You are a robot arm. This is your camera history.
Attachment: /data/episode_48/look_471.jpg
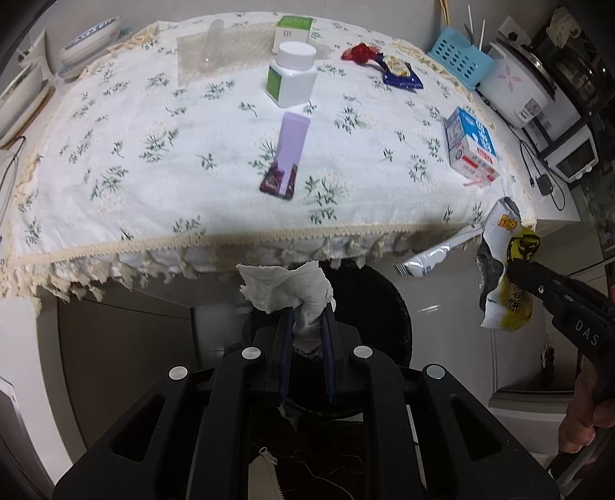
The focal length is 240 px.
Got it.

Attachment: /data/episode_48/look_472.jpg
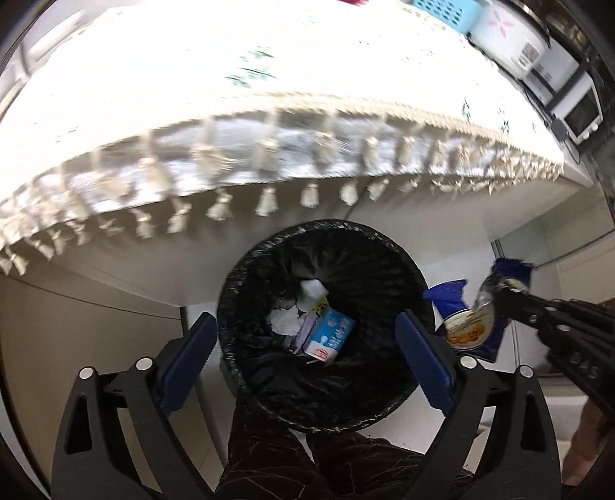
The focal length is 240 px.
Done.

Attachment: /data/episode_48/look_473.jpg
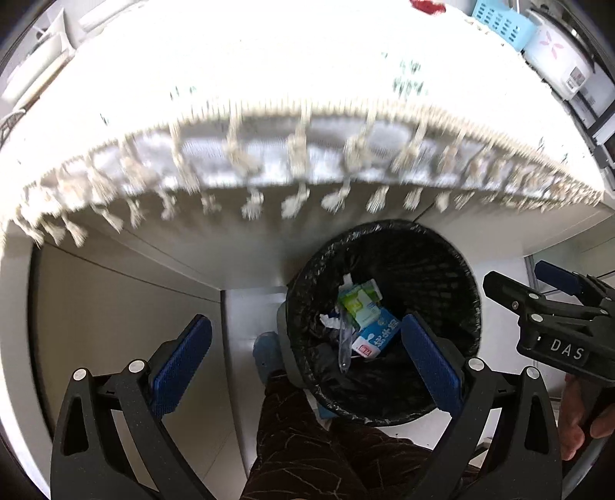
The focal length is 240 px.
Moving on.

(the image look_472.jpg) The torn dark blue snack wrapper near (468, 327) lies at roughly 13.7 cm from the camera.
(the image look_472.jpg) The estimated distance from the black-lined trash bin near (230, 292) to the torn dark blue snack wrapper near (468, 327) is 23.8 cm.
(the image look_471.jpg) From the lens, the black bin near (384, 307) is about 44.4 cm away.
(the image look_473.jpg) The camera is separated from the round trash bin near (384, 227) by 29.6 cm.
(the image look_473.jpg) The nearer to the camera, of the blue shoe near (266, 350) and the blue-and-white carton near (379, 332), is the blue-and-white carton.
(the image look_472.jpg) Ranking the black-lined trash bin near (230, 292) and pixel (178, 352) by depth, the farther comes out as the black-lined trash bin near (230, 292).
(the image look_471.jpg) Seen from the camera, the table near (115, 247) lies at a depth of 14.4 cm.
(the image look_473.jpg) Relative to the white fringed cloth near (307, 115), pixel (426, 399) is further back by 16.8 cm.
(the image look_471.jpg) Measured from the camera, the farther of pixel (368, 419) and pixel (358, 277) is pixel (358, 277).
